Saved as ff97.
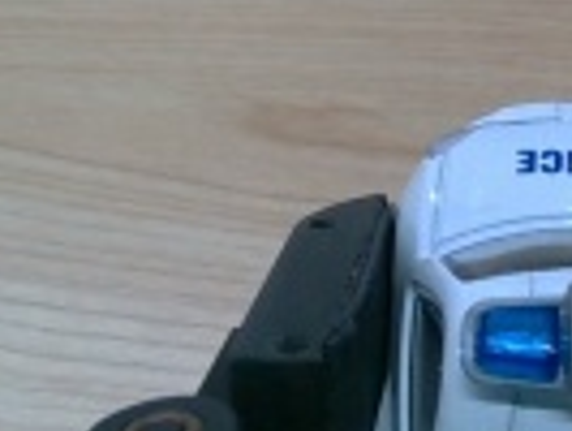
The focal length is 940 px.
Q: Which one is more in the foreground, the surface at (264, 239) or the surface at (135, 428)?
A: surface at (135, 428)
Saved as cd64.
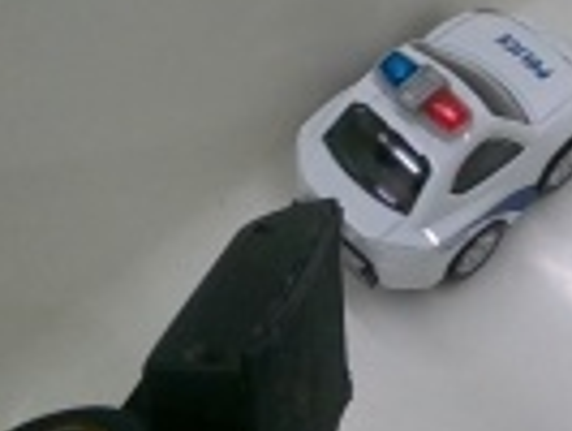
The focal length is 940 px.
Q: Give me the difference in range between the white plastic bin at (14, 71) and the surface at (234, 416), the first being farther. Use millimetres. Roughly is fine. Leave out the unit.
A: 88
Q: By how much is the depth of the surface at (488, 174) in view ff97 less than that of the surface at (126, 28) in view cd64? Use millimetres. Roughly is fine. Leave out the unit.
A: 85
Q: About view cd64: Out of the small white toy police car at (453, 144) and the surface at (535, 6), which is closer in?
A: small white toy police car at (453, 144)
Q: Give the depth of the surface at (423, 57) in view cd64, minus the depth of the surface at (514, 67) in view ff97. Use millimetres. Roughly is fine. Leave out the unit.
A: 32
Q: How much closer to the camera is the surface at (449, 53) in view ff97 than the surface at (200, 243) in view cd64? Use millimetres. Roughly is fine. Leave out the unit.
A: 58
